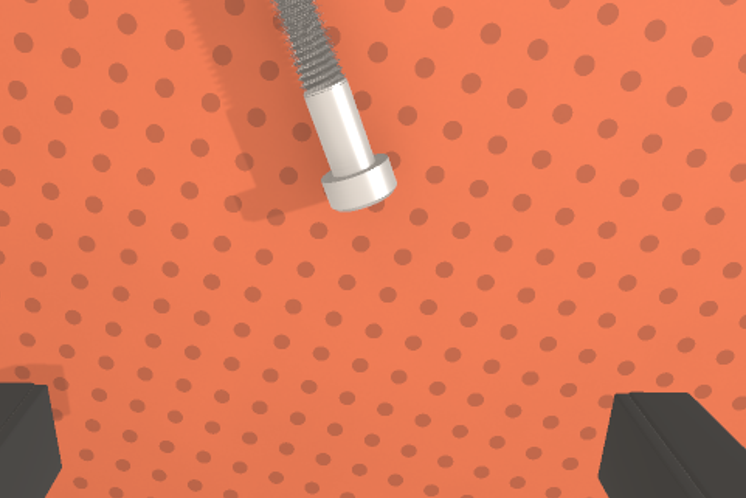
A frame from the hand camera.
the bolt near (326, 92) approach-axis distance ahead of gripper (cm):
5.8
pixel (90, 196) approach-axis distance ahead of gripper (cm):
7.2
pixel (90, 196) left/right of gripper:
left
